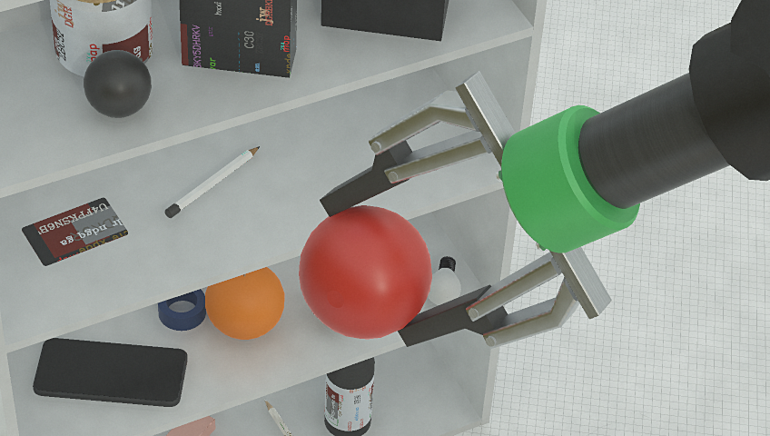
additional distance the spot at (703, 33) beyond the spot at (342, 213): 70 inches
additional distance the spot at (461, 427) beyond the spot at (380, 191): 52 inches
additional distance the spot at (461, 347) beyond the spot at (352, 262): 52 inches
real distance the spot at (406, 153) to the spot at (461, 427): 53 inches
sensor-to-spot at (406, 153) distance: 34 inches
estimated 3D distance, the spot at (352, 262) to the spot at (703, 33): 74 inches
